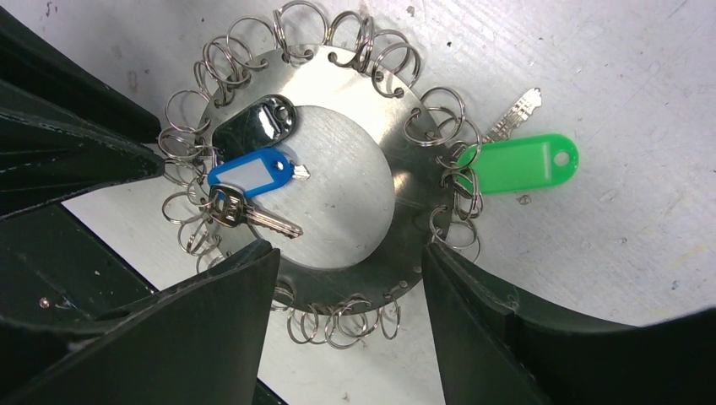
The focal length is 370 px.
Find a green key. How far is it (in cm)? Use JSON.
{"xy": [525, 164], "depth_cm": 15.3}
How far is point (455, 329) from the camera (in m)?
0.102
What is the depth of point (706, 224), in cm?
14.5
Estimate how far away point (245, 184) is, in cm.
19.2
